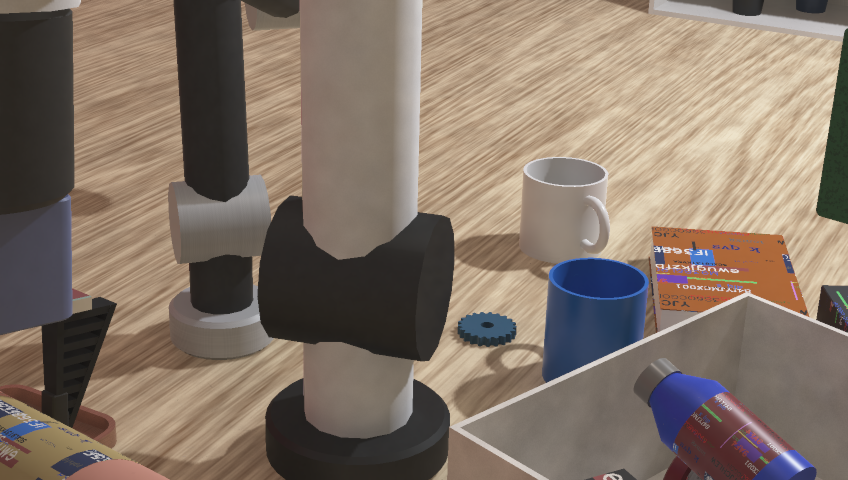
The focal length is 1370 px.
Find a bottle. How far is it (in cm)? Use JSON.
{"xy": [715, 429], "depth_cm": 81.9}
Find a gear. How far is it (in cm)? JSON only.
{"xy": [487, 329], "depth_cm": 119.1}
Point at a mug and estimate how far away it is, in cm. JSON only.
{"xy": [591, 319], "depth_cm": 107.2}
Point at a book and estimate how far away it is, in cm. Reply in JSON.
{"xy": [717, 272], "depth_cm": 125.3}
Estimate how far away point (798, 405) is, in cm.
99.7
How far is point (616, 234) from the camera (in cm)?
141.5
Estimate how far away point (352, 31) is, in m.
0.853
